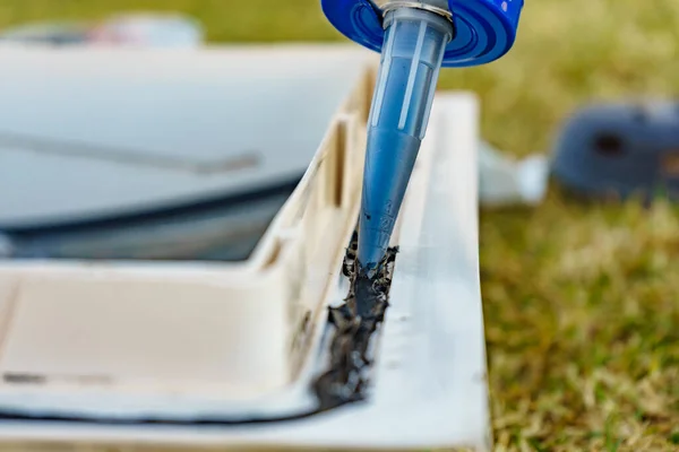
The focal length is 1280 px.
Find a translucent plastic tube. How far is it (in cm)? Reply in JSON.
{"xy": [397, 121], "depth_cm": 37.5}
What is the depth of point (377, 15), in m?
0.401
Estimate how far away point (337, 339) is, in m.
0.337
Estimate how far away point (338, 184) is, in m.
0.413
